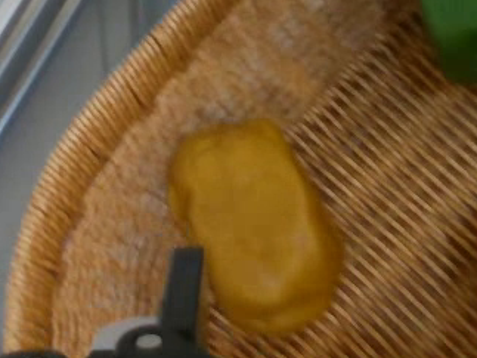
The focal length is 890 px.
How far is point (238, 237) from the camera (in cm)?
33.7
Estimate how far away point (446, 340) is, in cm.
35.2
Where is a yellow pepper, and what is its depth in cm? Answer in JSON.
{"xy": [248, 206], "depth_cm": 34.1}
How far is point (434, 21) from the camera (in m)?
0.333
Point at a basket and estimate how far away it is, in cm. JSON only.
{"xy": [300, 30], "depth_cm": 38.9}
